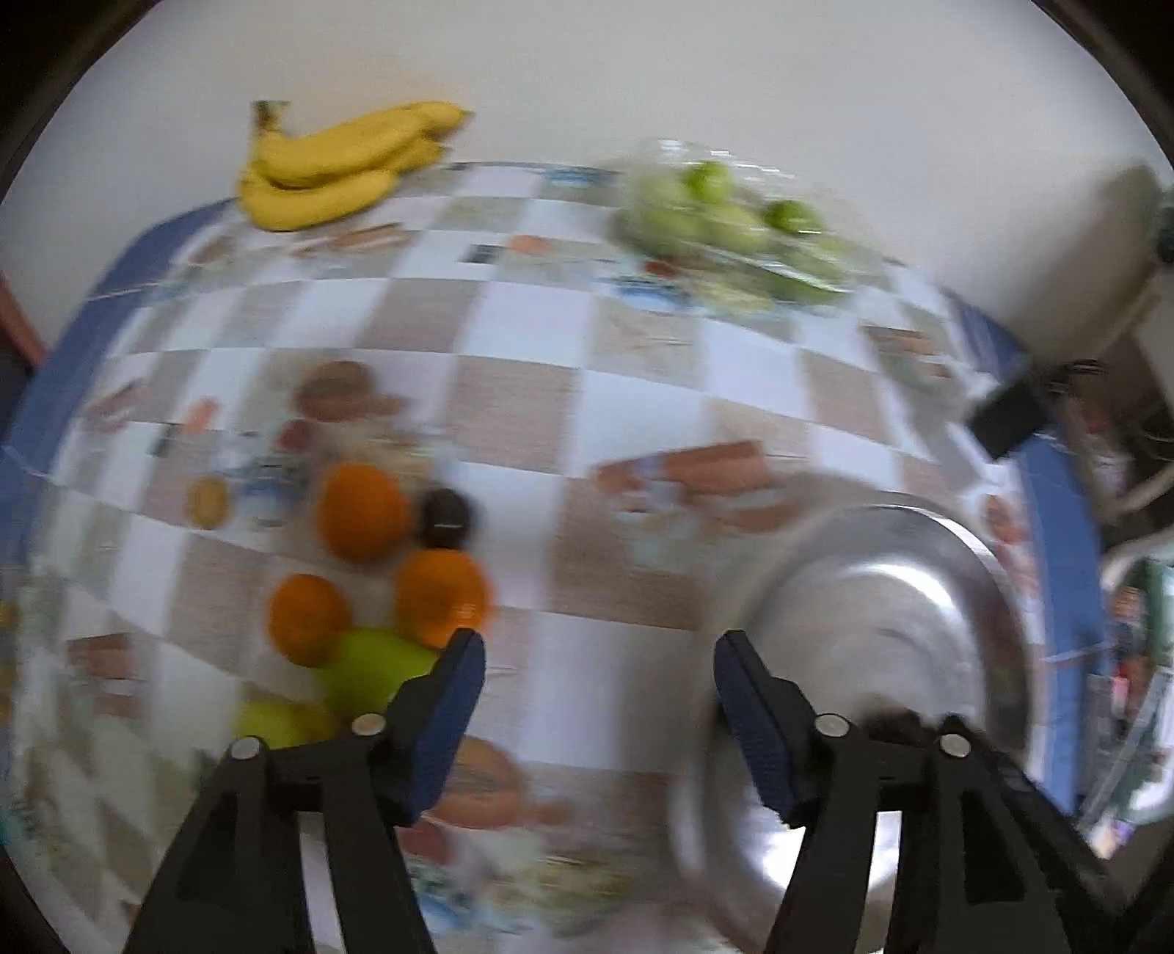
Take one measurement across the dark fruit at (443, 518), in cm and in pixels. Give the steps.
Real span ≈ 2.4 cm
Edge pixels: (417, 515), (476, 522)
Apparent span = √((476 - 417)² + (522 - 515)²) = 59 px
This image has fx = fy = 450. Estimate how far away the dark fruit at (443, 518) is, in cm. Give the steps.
Distance from the camera = focal length · real span / apparent span = 450 · 2.4 / 59 = 18.3 cm
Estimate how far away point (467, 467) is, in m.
0.200
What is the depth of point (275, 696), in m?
0.151
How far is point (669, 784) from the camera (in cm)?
15.9
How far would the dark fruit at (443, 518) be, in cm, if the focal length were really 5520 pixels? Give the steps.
Distance from the camera = focal length · real span / apparent span = 5520 · 2.4 / 59 = 224.5 cm
